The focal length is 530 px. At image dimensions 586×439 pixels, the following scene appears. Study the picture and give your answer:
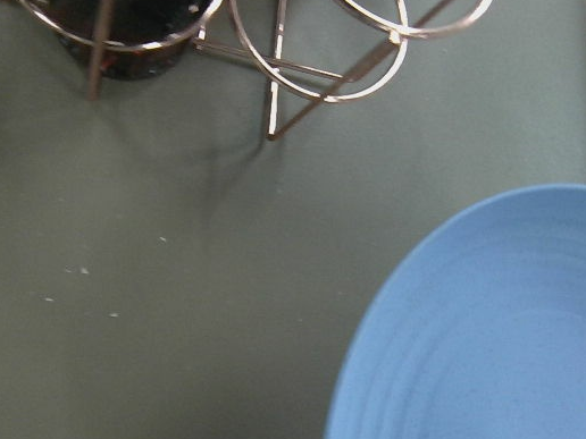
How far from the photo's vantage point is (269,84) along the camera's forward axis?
28.6 cm

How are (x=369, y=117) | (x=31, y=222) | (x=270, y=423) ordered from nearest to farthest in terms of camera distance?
1. (x=31, y=222)
2. (x=270, y=423)
3. (x=369, y=117)

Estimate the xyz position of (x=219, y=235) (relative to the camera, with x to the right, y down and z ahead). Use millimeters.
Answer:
(-36, 8, 260)

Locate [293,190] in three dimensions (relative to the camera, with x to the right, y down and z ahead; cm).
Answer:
(0.0, -1.6, 28.0)

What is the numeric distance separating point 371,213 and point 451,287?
10.5 cm

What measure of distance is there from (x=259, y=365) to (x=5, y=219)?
0.435 feet

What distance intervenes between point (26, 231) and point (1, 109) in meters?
0.055

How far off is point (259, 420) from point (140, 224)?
110mm

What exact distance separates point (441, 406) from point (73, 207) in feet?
0.573

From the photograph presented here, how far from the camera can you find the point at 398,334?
188mm

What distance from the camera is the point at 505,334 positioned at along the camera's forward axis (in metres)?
0.204

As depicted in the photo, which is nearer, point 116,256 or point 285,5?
point 116,256

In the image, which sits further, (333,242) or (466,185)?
(466,185)

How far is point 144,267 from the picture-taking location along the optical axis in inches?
9.57

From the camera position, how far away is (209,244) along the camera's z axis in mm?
257

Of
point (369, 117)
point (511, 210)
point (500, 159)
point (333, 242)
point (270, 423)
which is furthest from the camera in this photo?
point (500, 159)

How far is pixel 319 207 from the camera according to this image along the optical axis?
0.285 m

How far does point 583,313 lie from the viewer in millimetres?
212

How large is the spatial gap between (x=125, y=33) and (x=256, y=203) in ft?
0.340

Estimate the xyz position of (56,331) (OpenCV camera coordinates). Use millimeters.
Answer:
(-101, 48, 223)

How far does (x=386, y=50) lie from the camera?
18.7 cm

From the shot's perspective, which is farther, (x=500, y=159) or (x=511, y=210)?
(x=500, y=159)

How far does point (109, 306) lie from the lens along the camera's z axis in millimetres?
234
